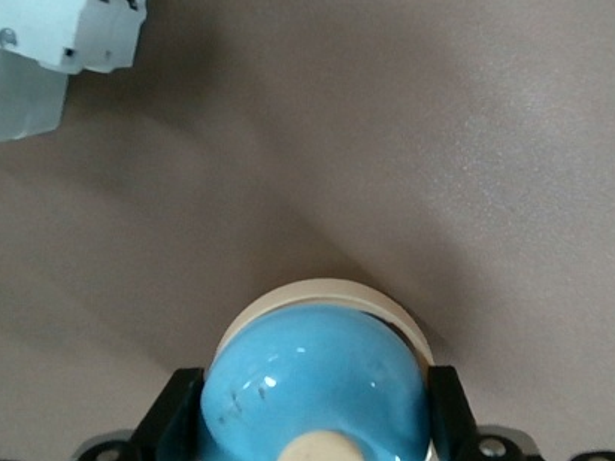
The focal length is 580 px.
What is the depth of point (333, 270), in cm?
16.6
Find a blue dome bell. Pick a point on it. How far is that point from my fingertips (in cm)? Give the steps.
Where the fingertips would meet: pixel (314, 391), depth ≈ 16.4 cm
Blue dome bell: pixel (314, 418), depth ≈ 12.7 cm
Forward = object depth - fingertip depth = 12.7 - 16.4 = -3.7 cm
Right of the fingertips ≈ 0.2 cm
Down from the fingertips ≈ -0.8 cm
Distance = √(forward² + right² + down²) = √((-3.7)² + 0.2² + (-0.8)²) = 3.8 cm
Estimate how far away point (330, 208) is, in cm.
16.3
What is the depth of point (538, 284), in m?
0.17
